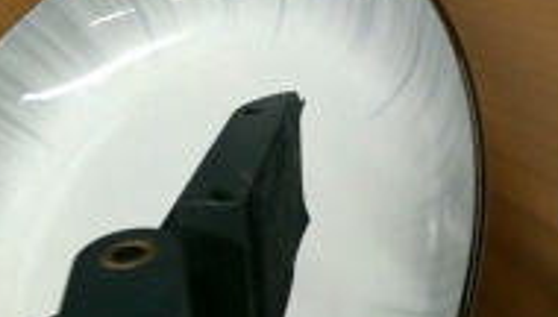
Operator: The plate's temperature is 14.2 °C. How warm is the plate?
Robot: The plate is at 14.2 °C.
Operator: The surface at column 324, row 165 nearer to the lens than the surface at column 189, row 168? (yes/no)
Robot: Yes.
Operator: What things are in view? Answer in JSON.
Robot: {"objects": ["white plate with dark rim", "dark gripper", "brown wooden surface"]}
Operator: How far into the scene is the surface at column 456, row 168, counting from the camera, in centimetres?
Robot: About 10.2 centimetres.
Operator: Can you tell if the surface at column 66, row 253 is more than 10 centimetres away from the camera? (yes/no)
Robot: Yes.
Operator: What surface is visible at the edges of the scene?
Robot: A brown, wood-like surface
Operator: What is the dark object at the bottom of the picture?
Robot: Part of the gripper
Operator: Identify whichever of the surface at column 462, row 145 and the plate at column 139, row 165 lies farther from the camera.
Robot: It would be the plate at column 139, row 165.
